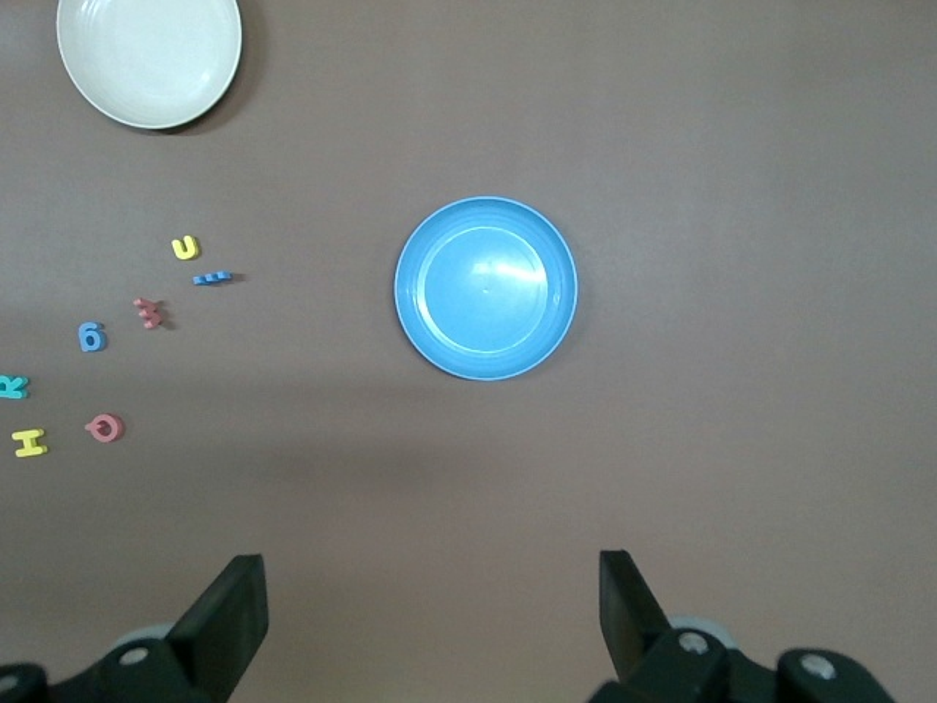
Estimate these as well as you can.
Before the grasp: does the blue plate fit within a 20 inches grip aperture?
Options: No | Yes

Yes

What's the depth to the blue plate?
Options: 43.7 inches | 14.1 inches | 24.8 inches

24.8 inches

